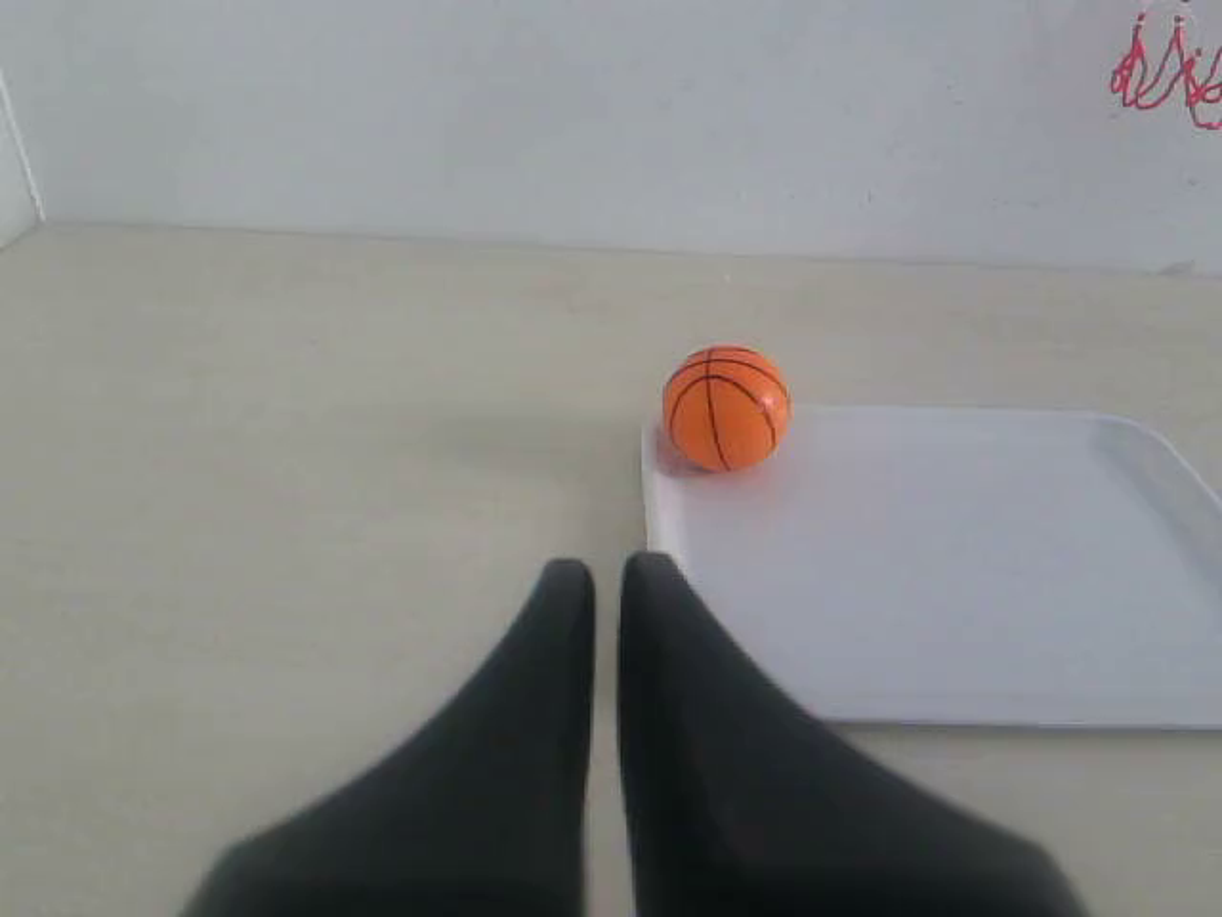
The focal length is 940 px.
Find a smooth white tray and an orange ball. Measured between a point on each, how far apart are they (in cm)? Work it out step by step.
Smooth white tray: pixel (993, 612), depth ≈ 38.1 cm
Orange ball: pixel (726, 405), depth ≈ 42.0 cm
Difference in the image plane ≈ 13.2 cm
Depth difference = 42.0 - 38.1 = 3.9 cm
Straight-line distance = √(difference in the image plane² + depth difference²) = √(13.2² + 3.9²) = 13.8 cm
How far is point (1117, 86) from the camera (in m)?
0.58
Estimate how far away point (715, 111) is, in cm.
60.6
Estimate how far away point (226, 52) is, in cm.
60.0
